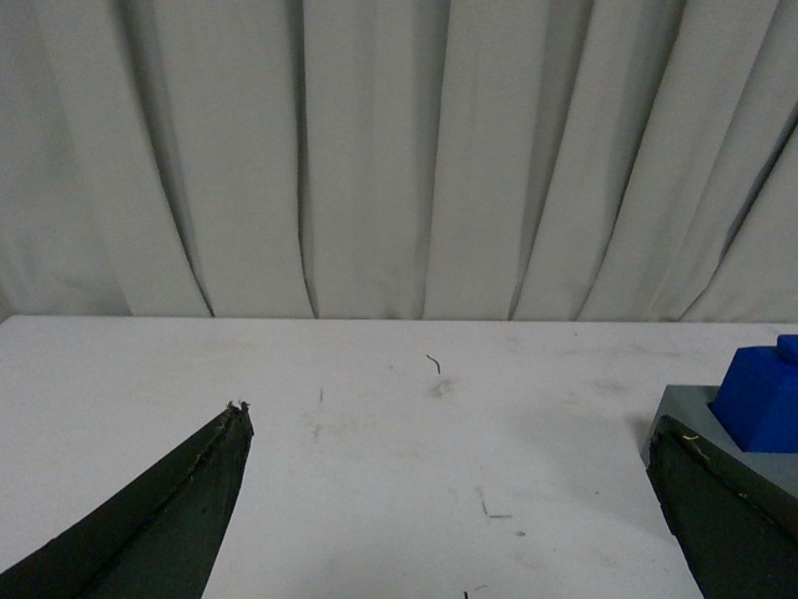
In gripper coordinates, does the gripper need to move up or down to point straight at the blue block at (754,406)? down
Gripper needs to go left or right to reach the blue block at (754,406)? right
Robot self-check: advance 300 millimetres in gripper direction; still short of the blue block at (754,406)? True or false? false
